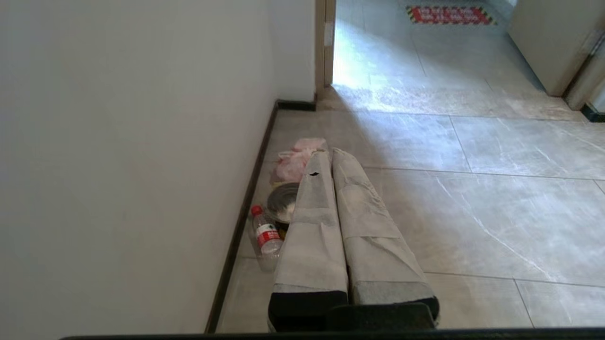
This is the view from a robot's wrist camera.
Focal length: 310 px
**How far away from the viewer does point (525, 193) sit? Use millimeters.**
1047 millimeters

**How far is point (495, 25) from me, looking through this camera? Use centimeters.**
221 centimeters

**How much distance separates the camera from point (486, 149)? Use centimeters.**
122 centimeters

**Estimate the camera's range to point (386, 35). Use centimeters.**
211 centimeters

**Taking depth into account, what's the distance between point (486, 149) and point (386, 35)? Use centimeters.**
125 centimeters

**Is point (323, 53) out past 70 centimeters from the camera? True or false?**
True

